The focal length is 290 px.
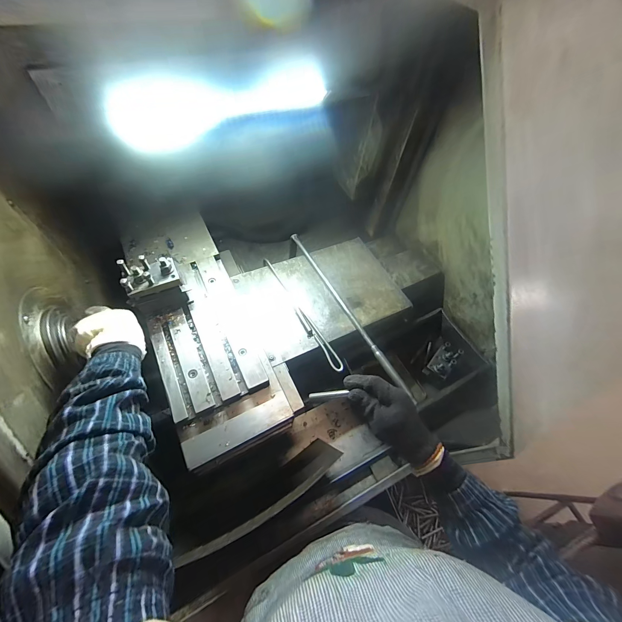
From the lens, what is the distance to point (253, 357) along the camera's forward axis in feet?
1.919

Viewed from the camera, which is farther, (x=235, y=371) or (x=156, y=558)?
(x=235, y=371)

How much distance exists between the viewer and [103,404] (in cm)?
29.3

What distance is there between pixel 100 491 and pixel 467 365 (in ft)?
3.322

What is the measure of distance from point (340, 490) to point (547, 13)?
87.9cm

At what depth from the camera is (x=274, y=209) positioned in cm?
115.1

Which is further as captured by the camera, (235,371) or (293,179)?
(293,179)

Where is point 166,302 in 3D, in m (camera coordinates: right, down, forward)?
(-0.307, -0.018, 0.611)

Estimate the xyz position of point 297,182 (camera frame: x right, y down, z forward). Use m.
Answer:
(-0.049, -0.478, 1.070)

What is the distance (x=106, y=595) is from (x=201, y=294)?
1.804 ft

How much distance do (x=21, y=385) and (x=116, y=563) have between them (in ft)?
0.997

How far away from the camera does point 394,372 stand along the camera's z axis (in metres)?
0.670

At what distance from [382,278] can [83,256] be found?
0.771m

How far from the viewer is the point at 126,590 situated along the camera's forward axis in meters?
0.184

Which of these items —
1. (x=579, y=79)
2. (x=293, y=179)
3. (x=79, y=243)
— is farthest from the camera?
(x=293, y=179)

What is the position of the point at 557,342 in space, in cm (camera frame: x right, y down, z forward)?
(116.1, 15.0, 135.2)

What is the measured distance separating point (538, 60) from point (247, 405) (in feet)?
1.992

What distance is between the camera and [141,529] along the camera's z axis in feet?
0.717

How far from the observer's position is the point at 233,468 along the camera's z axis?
2.445ft

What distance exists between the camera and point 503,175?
11.13 inches

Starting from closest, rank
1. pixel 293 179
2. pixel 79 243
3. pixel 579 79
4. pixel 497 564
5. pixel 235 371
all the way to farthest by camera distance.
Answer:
pixel 579 79 < pixel 497 564 < pixel 235 371 < pixel 79 243 < pixel 293 179

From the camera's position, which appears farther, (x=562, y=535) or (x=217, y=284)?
(x=562, y=535)

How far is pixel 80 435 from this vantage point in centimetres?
26.1
